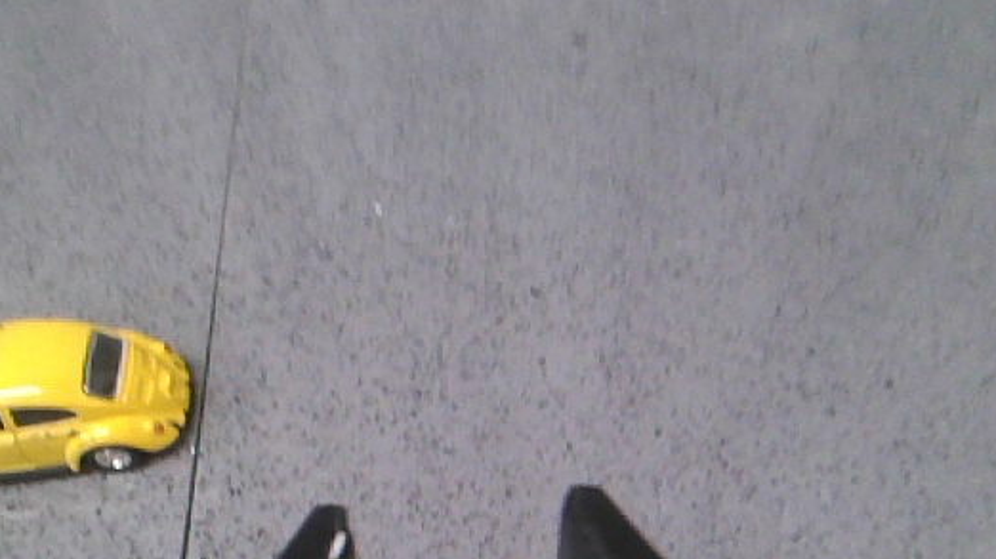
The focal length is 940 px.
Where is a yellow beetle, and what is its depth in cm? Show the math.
Location: (20, 407)
Edges: (4, 323), (24, 474)
Span in pixels = √((24 − 4)² + (474 − 323)²) = 152 px
Actual span ≈ 4.9 cm
Depth = focal length × actual span ÷ span in pixels = 940 × 4.9 ÷ 152 = 30.3 cm
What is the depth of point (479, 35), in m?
0.47
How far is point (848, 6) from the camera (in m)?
0.48
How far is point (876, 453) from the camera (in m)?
0.31
